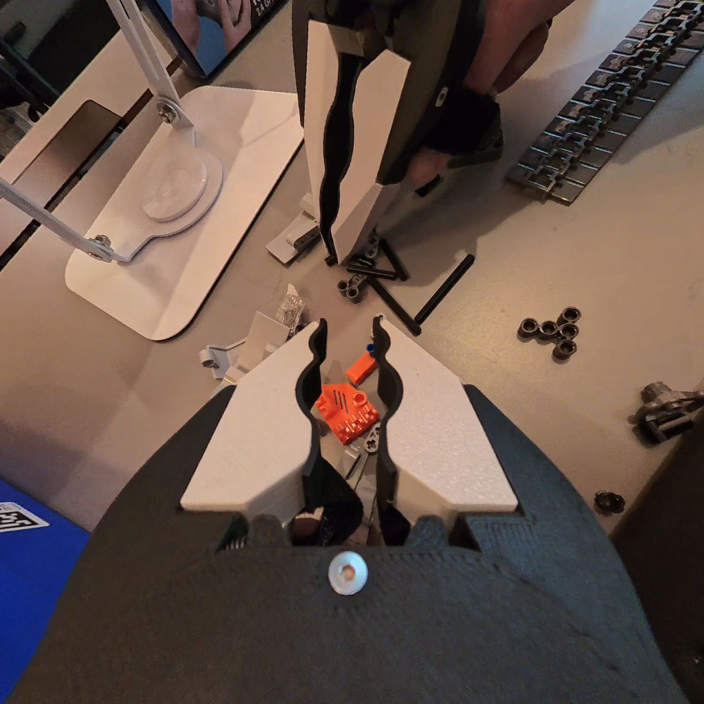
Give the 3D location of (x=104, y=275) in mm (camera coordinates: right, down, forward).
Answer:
(-206, -64, 261)

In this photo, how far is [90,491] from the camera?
8.04 inches

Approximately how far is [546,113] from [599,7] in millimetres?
84

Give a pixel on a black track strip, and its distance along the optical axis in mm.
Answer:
[624,103], 172 mm

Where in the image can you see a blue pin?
(370,347)

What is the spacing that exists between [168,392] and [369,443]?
143 mm

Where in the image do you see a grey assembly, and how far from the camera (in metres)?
(665, 410), 0.125 metres

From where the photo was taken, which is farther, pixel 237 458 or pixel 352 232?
pixel 352 232

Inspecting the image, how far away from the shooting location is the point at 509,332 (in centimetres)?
15.8

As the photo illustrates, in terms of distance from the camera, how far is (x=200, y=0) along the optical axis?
26.9 centimetres

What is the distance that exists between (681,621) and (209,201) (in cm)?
32.7

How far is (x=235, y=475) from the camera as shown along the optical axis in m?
0.068

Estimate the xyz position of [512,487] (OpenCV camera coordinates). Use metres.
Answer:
(0.034, 0.028, 0.066)

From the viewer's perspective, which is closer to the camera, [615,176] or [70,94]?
[615,176]

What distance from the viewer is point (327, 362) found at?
183mm

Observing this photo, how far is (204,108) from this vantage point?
0.953 feet

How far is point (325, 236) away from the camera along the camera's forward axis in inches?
7.34

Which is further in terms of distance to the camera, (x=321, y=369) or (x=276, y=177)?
(x=276, y=177)

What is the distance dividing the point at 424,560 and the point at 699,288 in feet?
0.586

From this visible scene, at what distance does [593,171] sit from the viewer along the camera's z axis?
0.167 metres

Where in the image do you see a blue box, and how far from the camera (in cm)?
(17, 588), 12.5 cm
